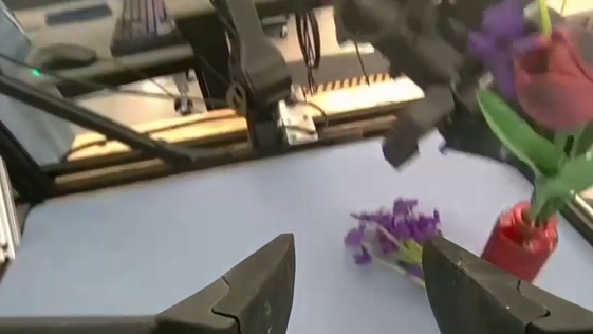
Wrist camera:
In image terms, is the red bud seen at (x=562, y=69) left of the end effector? nope
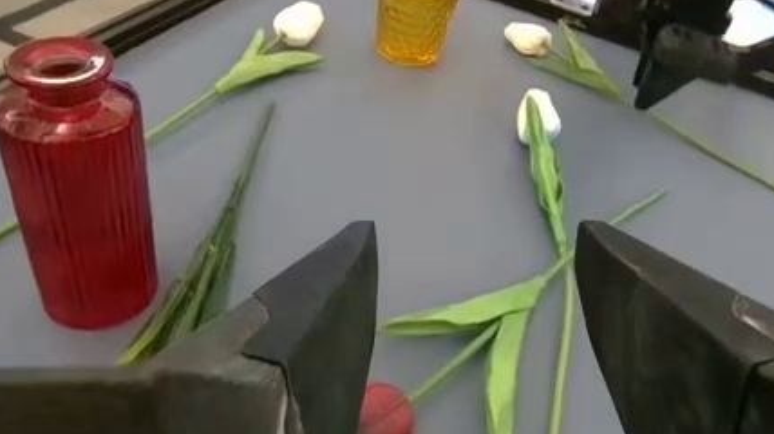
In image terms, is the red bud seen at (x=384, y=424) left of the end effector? yep
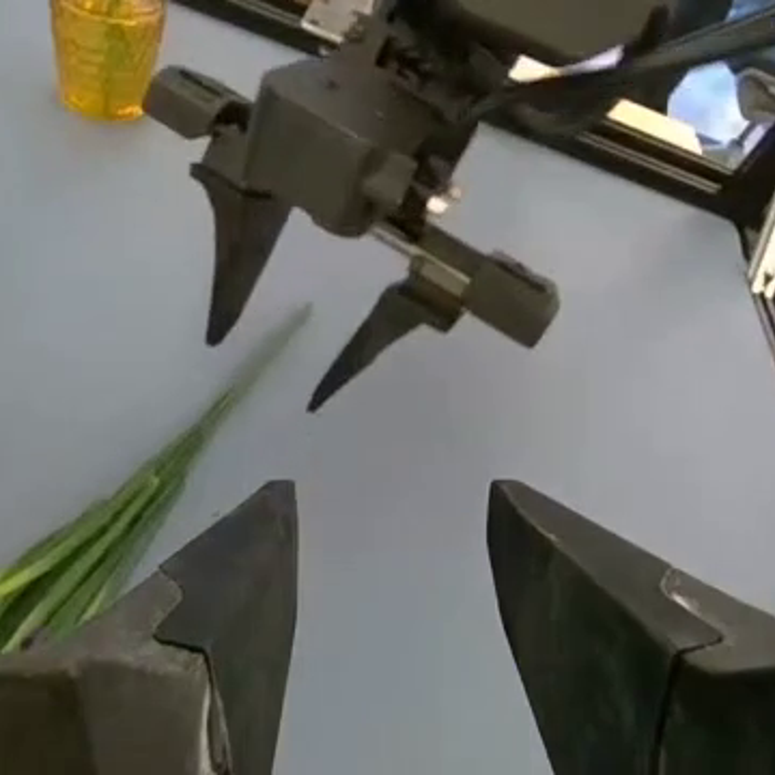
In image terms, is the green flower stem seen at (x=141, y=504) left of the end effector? yep
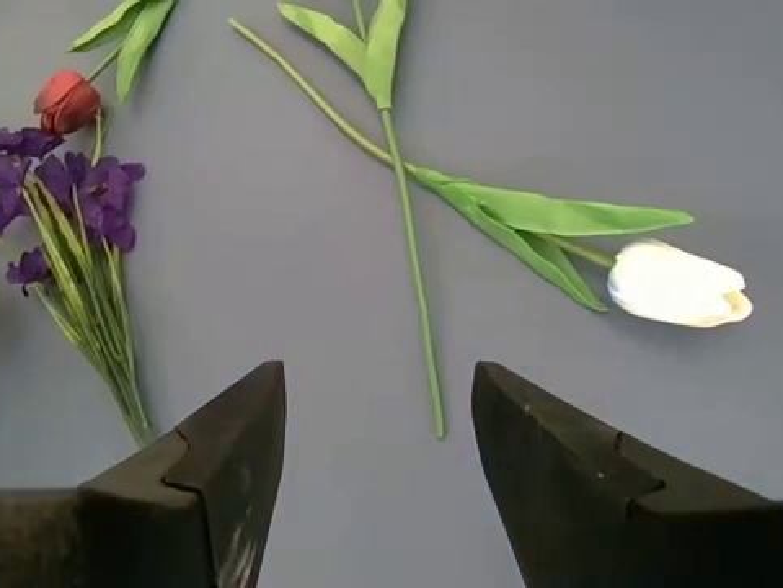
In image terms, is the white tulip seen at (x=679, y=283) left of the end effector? nope
